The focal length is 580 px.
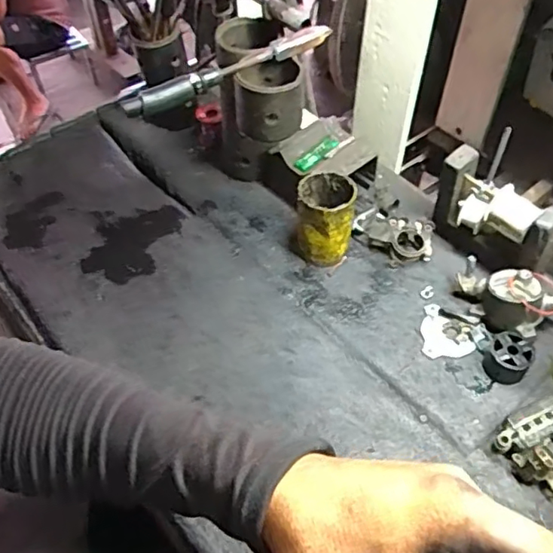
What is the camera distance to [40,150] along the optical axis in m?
1.017

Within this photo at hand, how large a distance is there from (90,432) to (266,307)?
49.9 cm

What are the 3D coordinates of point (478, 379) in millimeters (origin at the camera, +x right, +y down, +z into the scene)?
(250, 128, 723)

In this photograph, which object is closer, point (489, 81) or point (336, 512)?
point (336, 512)

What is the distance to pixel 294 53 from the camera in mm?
756

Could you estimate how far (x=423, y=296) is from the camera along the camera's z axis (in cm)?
80.3

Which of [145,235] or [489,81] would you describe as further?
[489,81]

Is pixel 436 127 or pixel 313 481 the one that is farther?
pixel 436 127

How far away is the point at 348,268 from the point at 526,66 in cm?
212.0

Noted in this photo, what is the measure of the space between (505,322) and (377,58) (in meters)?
0.543

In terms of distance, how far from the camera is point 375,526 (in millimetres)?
238

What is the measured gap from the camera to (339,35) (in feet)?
6.684

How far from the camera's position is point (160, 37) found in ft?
2.927

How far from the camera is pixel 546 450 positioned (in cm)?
63.1

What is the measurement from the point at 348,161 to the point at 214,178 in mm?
227

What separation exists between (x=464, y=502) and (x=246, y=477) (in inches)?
3.74

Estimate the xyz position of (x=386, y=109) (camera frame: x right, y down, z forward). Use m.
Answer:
(0.203, -0.307, 1.074)

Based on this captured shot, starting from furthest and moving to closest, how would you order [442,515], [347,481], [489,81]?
[489,81] > [347,481] > [442,515]

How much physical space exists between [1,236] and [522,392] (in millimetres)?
783

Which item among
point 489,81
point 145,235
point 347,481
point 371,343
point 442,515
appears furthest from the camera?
point 489,81

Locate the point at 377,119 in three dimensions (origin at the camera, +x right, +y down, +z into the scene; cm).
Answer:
(19.1, -29.5, 109.6)

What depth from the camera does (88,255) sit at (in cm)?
88.0

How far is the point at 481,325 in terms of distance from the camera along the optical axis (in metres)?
0.760
